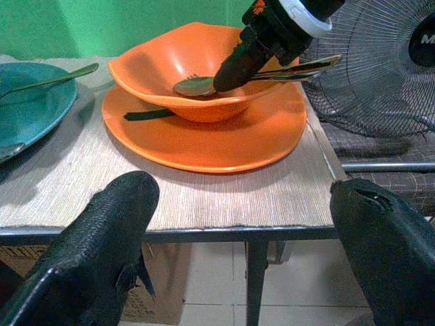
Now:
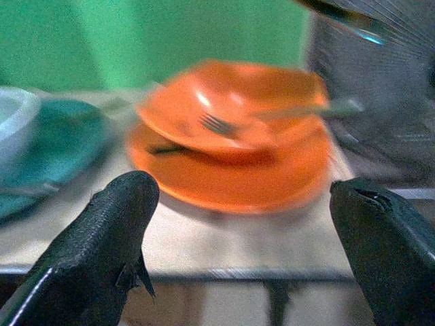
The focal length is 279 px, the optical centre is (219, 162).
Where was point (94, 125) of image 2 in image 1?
[64, 88]
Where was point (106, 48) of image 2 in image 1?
[76, 8]
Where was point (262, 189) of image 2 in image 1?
[240, 151]
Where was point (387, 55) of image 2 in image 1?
[368, 24]
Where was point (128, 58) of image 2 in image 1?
[100, 20]
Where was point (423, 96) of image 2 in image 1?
[402, 67]
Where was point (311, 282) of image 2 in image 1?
[286, 237]
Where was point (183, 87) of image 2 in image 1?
[159, 49]
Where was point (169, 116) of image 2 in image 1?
[144, 78]
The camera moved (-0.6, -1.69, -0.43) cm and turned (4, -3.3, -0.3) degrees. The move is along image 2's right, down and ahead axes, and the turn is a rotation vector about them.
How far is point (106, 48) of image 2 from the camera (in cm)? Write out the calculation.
Match in image 1: (76, 8)
Lens distortion: small
Without the rotation = (76, 8) rotated by (-4, 3.3, 0.3) degrees = (101, 35)
Shift in y = 35 - 48 = -13 px
Pixels from centre = 35 - 162 = -127 px
Depth = (focal length × move down - pixels from centre × move ahead) / shift = (279 × (-1.69) - (-127) × (-0.43)) / (-13) = (-471.51 - 54.61) / (-13) = -526.12 / (-13) = 40.5 cm
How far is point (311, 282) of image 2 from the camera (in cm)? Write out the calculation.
Match in image 1: (286, 237)
Lens distortion: small
Without the rotation = (286, 237) rotated by (-4, 3.3, 0.3) degrees = (304, 260)
Shift in y = 260 - 282 = -22 px
Pixels from centre = 260 - 162 = 98 px
Depth = (focal length × move down - pixels from centre × move ahead) / shift = (279 × (-1.69) - 98 × (-0.43)) / (-22) = (-471.51 - (-42.14)) / (-22) = -429.37 / (-22) = 19.5 cm
